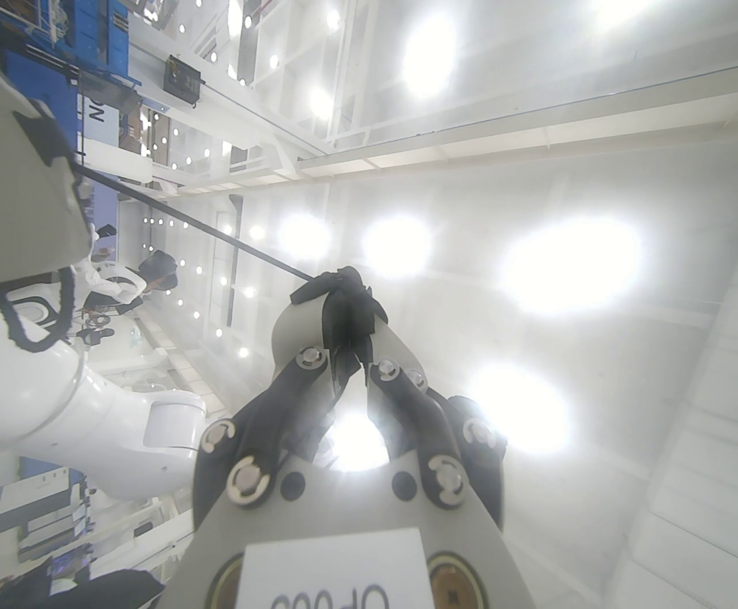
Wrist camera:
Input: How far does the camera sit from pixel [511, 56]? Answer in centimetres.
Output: 335.5
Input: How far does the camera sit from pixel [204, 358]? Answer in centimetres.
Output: 675.4
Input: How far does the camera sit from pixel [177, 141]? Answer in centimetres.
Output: 598.2
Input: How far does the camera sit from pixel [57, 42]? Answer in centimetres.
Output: 340.9
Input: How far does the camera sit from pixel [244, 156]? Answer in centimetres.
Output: 581.2
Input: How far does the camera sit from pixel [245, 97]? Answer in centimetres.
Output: 473.1
